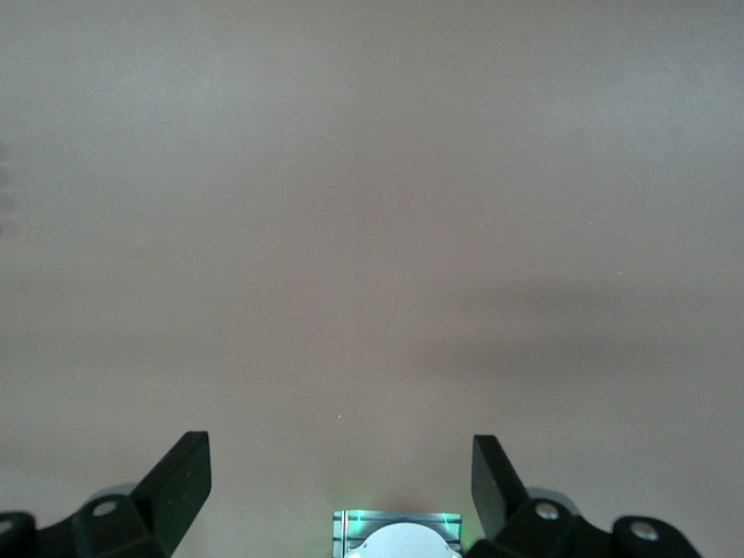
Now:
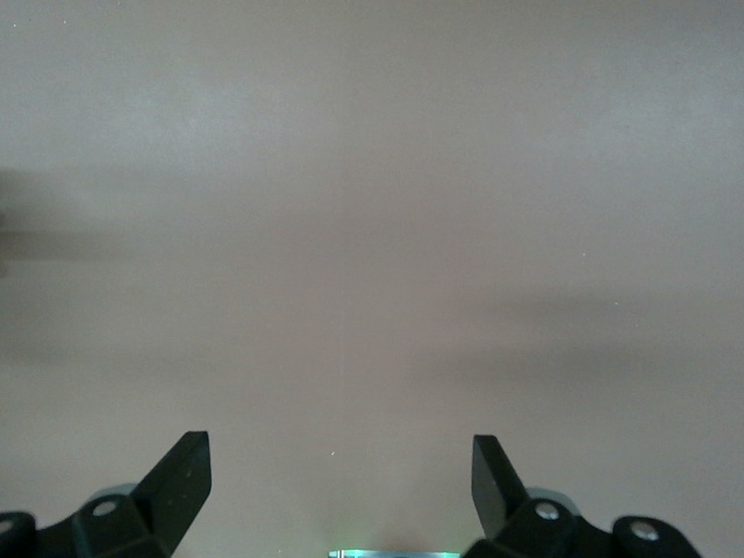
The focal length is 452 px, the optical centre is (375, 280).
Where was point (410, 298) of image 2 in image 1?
[419, 264]
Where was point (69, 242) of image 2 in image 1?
[79, 202]
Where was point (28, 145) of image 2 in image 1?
[37, 102]
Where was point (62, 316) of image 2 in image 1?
[72, 277]
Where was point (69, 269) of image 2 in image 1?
[79, 229]
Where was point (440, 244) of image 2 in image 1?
[450, 211]
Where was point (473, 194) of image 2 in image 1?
[484, 161]
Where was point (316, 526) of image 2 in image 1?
[322, 486]
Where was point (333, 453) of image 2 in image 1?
[339, 416]
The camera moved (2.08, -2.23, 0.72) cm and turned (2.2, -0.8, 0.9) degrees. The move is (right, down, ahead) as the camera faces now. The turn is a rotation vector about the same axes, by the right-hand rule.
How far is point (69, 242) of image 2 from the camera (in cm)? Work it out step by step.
In image 1: (79, 202)
Lens distortion: small
Without the rotation = (79, 202) rotated by (-2.2, 0.8, -0.9) degrees = (89, 225)
Shift in x = 89 − 69 = 20 px
Pixels from centre = 89 − 375 = -286 px
Depth = (focal length × move right − pixels from centre × move ahead) ÷ shift = (452 × 2.08 − (-286) × 0.72) ÷ 20 = (940.16 − (-205.92)) ÷ 20 = 1146.08 ÷ 20 = 57.3 cm
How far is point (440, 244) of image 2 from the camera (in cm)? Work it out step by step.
In image 1: (450, 211)
Lens distortion: small
Without the rotation = (450, 211) rotated by (-2.2, 0.8, -0.9) degrees = (455, 227)
Shift in y = 227 − 244 = -17 px
Pixels from centre = 227 − 280 = -53 px
Depth = (focal length × move down − pixels from centre × move ahead) ÷ shift = (452 × (-2.23) − (-53) × 0.72) ÷ (-17) = (-1007.96 − (-38.16)) ÷ (-17) = -969.8 ÷ (-17) = 57.0 cm
